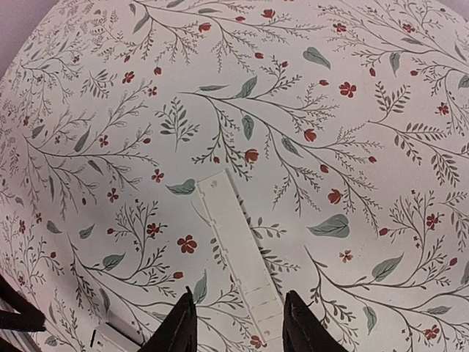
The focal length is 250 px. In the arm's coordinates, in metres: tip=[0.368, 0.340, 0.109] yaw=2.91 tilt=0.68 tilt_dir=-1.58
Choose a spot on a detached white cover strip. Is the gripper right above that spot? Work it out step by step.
Detached white cover strip: at (238, 246)
Going straight down, the gripper lands at: (260, 266)
Offset right in the image ≈ -0.017 m
Offset up in the image ≈ 0.017 m
Image right, in the arm's axes = (cos(yaw), sin(yaw)) = (cos(2.91), sin(2.91)) = (-0.973, 0.230)
Image up, in the arm's axes = (-sin(yaw), cos(yaw)) = (-0.230, -0.973)
Move = offset right × image right + offset up × image up = -0.017 × (-0.973, 0.230) + 0.017 × (-0.230, -0.973) = (0.013, -0.020) m
New position = tip + move = (0.368, 0.340) + (0.013, -0.020) = (0.381, 0.320) m
Distance to move = √(0.013² + (-0.020)²) = 0.024 m
Lined up (within 0.02 m)? 0.024 ≥ 0.02, so no
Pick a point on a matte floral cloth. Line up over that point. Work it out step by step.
Matte floral cloth: at (330, 105)
Going straight down, the gripper lands at: (260, 266)
Offset right in the image ≈ 0.068 m
Offset up in the image ≈ 0.133 m
Image right, in the arm's axes = (cos(yaw), sin(yaw)) = (cos(2.91), sin(2.91)) = (-0.973, 0.230)
Image up, in the arm's axes = (-sin(yaw), cos(yaw)) = (-0.230, -0.973)
Move = offset right × image right + offset up × image up = 0.068 × (-0.973, 0.230) + 0.133 × (-0.230, -0.973) = (-0.097, -0.114) m
New position = tip + move = (0.368, 0.340) + (-0.097, -0.114) = (0.271, 0.226) m
Distance to move = √((-0.097)² + (-0.114)²) = 0.150 m
Lined up before the move (within 0.02 m)? 0.150 ≥ 0.02, so no
